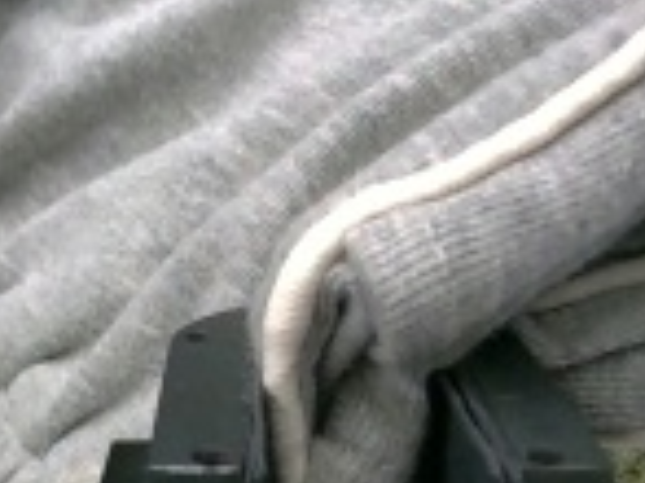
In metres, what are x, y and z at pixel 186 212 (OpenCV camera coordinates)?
(-0.019, -0.004, 0.133)

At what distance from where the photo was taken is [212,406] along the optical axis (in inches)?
3.18

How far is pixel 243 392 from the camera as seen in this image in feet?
0.272

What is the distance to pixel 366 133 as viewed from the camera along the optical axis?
0.337 feet

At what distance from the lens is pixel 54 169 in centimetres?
16.9

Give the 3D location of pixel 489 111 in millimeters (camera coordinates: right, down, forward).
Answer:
(16, -12, 94)

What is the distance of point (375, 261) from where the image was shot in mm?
82

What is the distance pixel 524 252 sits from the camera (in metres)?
0.081

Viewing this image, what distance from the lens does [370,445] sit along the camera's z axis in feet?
0.278

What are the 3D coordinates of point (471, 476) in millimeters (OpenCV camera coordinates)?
(13, 20, 81)

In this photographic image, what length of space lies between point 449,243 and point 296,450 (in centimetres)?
2.3

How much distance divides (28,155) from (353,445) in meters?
0.108

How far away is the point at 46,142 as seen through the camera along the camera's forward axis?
16.9 cm

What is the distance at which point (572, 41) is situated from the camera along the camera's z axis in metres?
0.093
